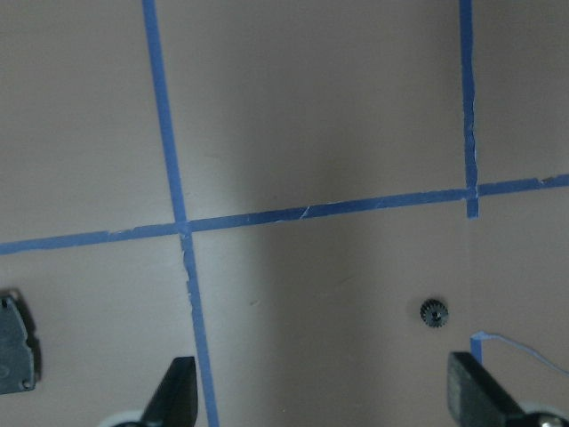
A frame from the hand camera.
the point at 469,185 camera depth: 0.340 m
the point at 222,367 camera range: 0.370 m
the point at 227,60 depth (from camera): 0.323 m
